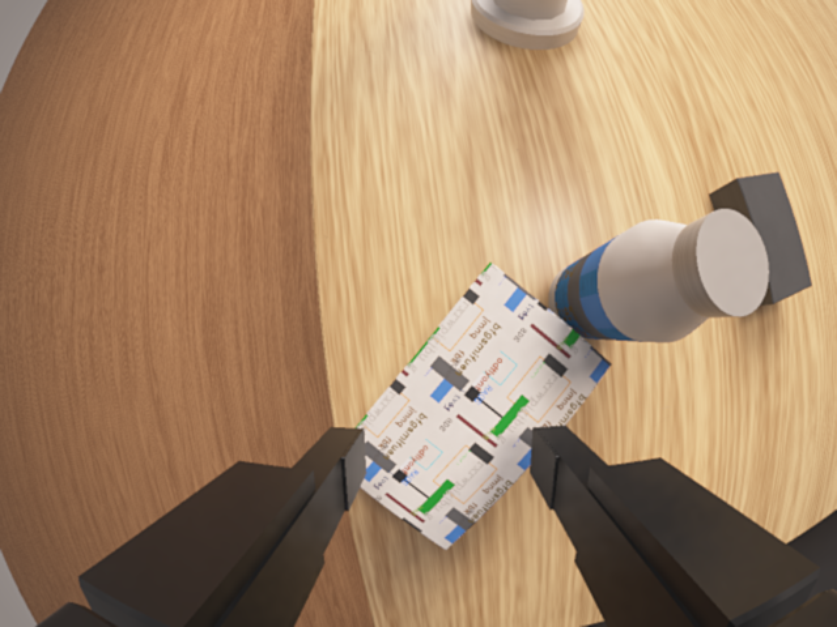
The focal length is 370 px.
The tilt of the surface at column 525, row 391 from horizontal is 0°.
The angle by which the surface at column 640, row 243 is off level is 70°.
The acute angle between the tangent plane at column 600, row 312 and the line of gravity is 0°.
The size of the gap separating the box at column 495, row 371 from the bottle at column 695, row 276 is 0.005m.
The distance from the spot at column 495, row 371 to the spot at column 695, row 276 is 0.103m.
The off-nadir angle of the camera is 6°.
